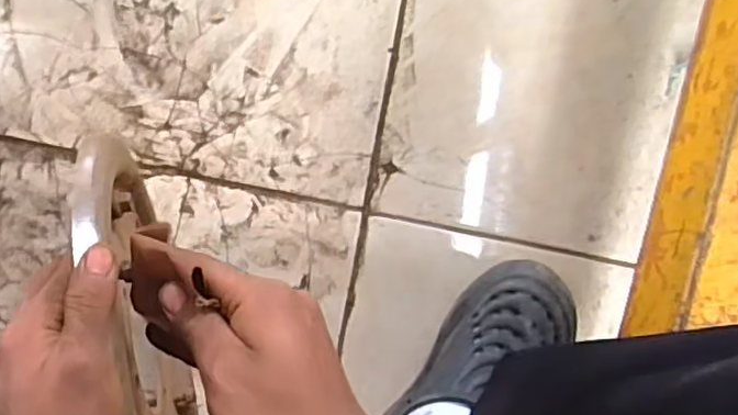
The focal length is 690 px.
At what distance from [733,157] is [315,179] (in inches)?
12.95

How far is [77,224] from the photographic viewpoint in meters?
0.35

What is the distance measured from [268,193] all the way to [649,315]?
332 mm

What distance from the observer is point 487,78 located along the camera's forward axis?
694mm

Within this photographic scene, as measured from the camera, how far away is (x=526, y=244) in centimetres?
71.4

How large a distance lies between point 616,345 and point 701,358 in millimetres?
71

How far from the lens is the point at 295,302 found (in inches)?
13.62

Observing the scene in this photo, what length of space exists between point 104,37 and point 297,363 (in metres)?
0.43

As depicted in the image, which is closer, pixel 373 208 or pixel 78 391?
pixel 78 391

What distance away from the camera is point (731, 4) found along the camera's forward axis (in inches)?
23.93

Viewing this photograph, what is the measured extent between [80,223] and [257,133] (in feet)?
1.00

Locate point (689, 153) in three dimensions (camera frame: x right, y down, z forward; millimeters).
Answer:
(248, -45, 611)

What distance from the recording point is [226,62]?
642mm

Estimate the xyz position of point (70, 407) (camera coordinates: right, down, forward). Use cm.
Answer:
(-13.3, 9.0, 29.3)

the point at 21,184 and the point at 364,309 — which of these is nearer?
the point at 21,184

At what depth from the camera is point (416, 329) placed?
706 mm

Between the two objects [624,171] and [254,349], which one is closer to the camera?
[254,349]

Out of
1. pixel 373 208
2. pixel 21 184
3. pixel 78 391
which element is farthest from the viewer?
pixel 373 208

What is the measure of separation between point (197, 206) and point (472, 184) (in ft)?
0.88

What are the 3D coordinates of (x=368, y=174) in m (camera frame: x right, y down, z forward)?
(-0.006, -0.033, 0.678)

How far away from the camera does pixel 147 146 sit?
626mm

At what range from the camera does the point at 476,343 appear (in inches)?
24.97

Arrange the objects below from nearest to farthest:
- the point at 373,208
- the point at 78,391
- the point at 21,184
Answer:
the point at 78,391
the point at 21,184
the point at 373,208
